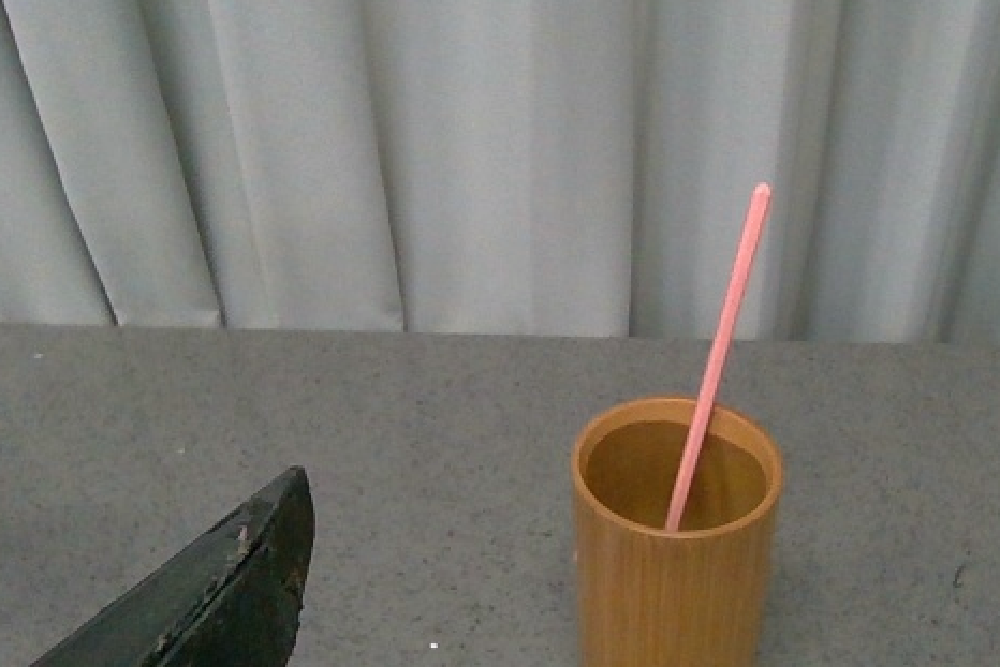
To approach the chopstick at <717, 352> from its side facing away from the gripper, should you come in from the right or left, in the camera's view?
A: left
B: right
B: right
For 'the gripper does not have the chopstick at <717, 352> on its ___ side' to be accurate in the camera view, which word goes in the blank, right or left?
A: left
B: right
A: left
